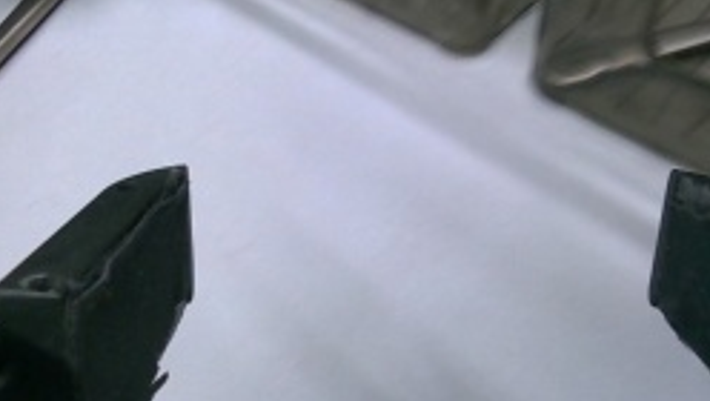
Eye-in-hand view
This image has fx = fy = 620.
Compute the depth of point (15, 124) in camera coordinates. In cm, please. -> The depth is 21.6 cm.
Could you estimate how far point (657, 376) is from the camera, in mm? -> Looks like 143 mm.
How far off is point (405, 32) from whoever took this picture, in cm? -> Estimated at 22.0 cm.
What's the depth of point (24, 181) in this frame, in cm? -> Depth: 20.0 cm.
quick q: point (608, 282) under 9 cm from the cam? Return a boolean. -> False
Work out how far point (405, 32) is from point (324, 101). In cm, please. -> About 4.2 cm.
